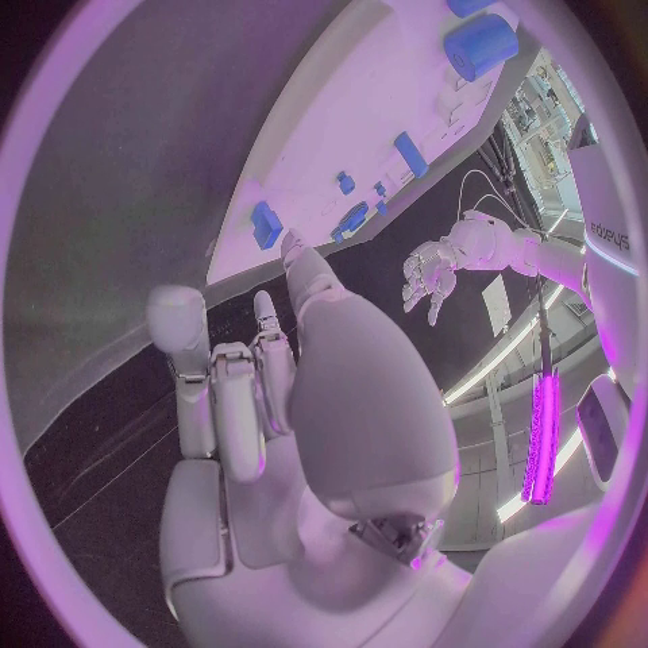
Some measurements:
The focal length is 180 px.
How much farther the spot at (363, 159) is than the spot at (223, 151) from the camera: 66 mm.
Relative to the camera, the spot at (446, 346) sits at a depth of 1028 mm.
Looking through the camera, the spot at (293, 135) is about 78 mm away.
Ranking the spot at (199, 263) and the spot at (161, 366) by depth, the farther comes out as the spot at (161, 366).
Relative to the camera, the spot at (274, 222) sits at a depth of 124 mm.
The distance from the spot at (446, 346) to the spot at (363, 159) is 1224 mm.
